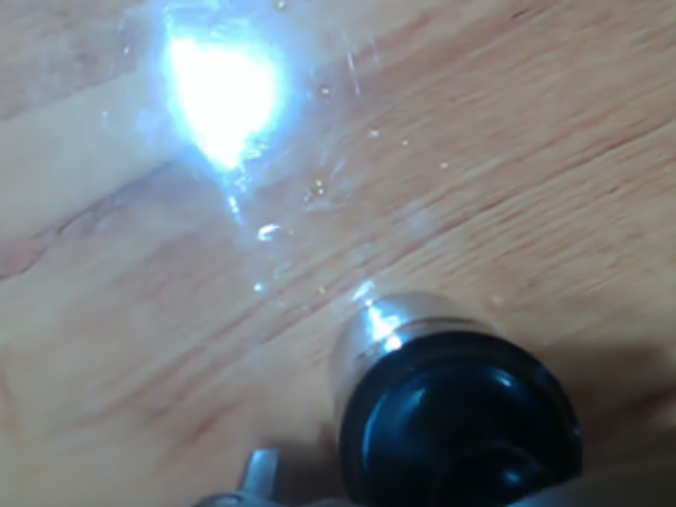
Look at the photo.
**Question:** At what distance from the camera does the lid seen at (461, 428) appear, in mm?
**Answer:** roughly 233 mm

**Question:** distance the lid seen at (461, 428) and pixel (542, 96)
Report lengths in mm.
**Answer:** roughly 166 mm

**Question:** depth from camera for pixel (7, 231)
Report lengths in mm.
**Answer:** roughly 348 mm

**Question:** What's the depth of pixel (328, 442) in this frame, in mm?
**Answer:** roughly 357 mm

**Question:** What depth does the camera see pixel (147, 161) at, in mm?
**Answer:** roughly 349 mm

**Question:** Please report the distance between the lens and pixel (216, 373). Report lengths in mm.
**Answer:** roughly 354 mm

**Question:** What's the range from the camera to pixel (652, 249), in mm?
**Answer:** roughly 357 mm

